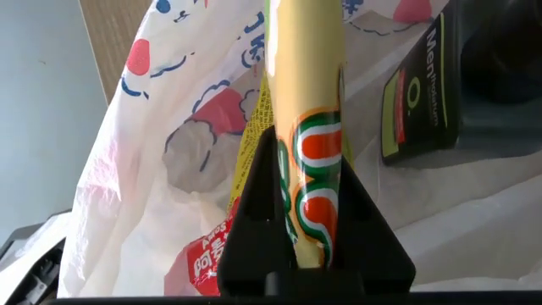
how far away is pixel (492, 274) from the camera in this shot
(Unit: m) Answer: 0.181 meters
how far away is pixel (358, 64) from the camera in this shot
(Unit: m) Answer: 0.213 meters
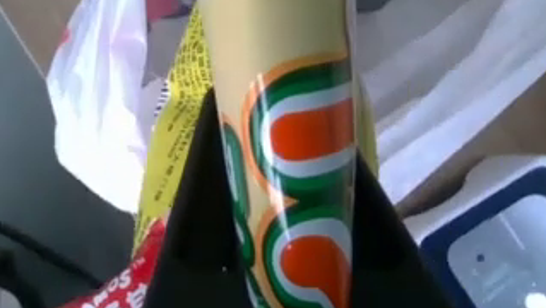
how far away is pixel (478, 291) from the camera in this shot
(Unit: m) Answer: 0.360 meters
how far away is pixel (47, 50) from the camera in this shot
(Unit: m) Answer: 0.361 meters
